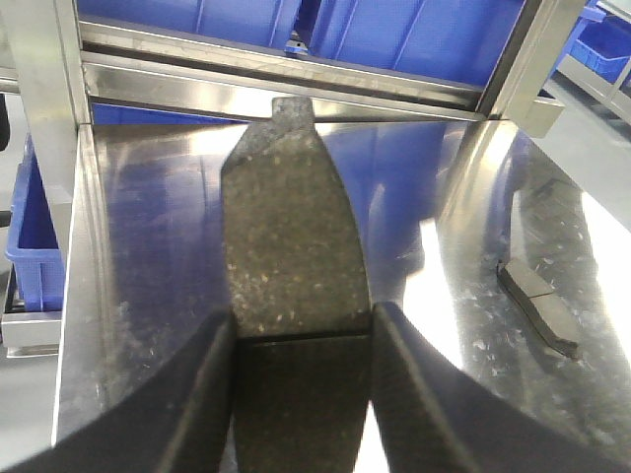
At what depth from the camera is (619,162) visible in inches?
101.32

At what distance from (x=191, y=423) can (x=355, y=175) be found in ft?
1.712

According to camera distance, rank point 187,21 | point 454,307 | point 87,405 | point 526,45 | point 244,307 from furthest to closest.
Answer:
point 526,45 → point 187,21 → point 454,307 → point 87,405 → point 244,307

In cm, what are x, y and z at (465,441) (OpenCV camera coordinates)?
(2.1, 2.9, 6.3)

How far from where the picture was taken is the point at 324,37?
0.691 metres

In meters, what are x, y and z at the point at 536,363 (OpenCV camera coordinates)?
(0.197, 0.125, 0.417)

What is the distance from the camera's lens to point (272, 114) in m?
0.128

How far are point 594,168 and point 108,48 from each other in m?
2.534

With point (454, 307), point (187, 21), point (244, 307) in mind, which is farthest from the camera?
point (187, 21)

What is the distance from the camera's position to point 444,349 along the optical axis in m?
0.410

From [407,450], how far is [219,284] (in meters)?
0.353

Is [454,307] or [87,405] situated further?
[454,307]

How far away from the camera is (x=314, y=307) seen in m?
0.110

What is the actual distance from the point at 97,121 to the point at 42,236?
1.209ft

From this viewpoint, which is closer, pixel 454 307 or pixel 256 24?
pixel 454 307

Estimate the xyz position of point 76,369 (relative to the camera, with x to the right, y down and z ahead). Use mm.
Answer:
(-161, 108, 344)

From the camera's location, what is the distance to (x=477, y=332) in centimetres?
43.1

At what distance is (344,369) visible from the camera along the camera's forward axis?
11.4 centimetres

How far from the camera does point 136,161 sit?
20.90 inches

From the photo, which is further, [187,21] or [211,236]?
[187,21]

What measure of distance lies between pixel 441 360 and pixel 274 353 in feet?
0.124

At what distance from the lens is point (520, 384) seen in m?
0.397

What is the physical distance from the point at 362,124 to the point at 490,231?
23.4 centimetres
